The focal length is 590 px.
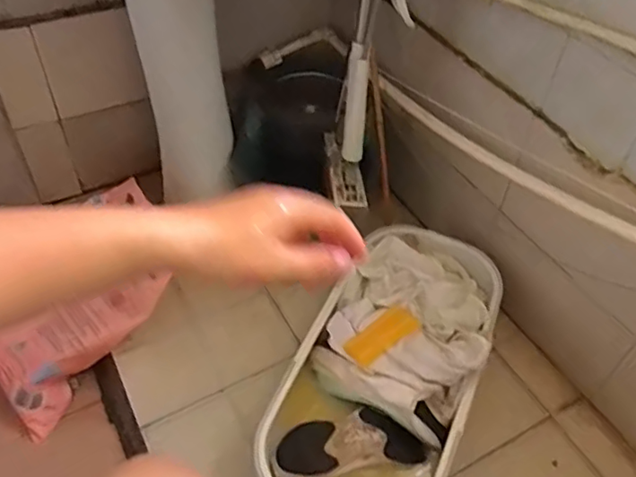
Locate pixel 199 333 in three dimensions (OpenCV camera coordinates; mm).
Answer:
(-214, 171, 1076)

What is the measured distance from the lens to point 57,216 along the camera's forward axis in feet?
1.083

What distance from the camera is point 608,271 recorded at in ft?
2.825

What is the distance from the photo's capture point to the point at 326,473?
2.613 feet

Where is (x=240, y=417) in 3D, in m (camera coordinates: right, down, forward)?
(-0.124, 0.288, 0.957)

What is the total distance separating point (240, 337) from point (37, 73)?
0.573 m

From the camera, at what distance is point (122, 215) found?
0.340 m

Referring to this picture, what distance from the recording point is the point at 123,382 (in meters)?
1.011

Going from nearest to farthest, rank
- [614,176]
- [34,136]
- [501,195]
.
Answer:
[614,176] → [501,195] → [34,136]

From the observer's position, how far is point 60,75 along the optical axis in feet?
3.569

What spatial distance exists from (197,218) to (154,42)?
0.827 meters

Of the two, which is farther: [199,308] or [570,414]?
[199,308]

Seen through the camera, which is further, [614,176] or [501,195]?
[501,195]

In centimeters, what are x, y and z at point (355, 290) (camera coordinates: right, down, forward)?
(6.2, 8.5, 98.1)

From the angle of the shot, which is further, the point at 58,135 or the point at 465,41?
the point at 58,135

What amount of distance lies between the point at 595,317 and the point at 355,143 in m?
0.458

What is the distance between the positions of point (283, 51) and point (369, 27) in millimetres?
385

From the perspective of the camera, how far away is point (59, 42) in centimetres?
103.8

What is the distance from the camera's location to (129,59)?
1.103m

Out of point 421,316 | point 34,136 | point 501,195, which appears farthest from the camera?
point 34,136

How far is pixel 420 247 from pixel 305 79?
42.7 cm

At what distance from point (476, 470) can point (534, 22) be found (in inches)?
26.25

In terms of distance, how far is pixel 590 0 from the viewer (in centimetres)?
80.9
